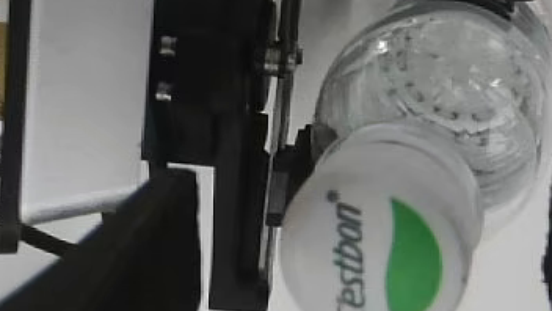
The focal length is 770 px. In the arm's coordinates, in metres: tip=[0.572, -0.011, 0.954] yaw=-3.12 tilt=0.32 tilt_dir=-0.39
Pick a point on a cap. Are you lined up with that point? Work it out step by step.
Cap: pixel (381, 250)
Where the gripper would land: (376, 222)
Gap right in the picture ≈ 0.003 m
Gap up in the picture ≈ -0.001 m
Picture right, in the arm's axes = (cos(yaw), sin(yaw)) = (cos(-3.12), sin(-3.12)) = (-1.000, -0.022)
Picture up, in the arm's axes = (-sin(yaw), cos(yaw)) = (0.022, -1.000)
Move = gap right × picture right + gap up × picture up = 0.003 × (-1.000, -0.022) + (-0.001) × (0.022, -1.000) = (-0.003, 0.001) m
Goal = tip + move = (0.572, -0.011) + (-0.003, 0.001) = (0.569, -0.010) m
Distance to move = √((-0.003)² + 0.001²) = 0.003 m
Lined up (within 0.02 m)? 0.003 < 0.02, so yes
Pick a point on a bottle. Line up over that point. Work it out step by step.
Bottle: pixel (450, 98)
Where the gripper would land: (376, 222)
Gap right in the picture ≈ 0.002 m
Gap up in the picture ≈ 0.002 m
Picture right, in the arm's axes = (cos(yaw), sin(yaw)) = (cos(-3.12), sin(-3.12)) = (-1.000, -0.022)
Picture up, in the arm's axes = (-sin(yaw), cos(yaw)) = (0.022, -1.000)
Move = gap right × picture right + gap up × picture up = 0.002 × (-1.000, -0.022) + 0.002 × (0.022, -1.000) = (-0.002, -0.002) m
Goal = tip + move = (0.572, -0.011) + (-0.002, -0.002) = (0.570, -0.013) m
Distance to move = √((-0.002)² + (-0.002)²) = 0.003 m
Lined up before the move (within 0.02 m)? 0.003 < 0.02, so yes
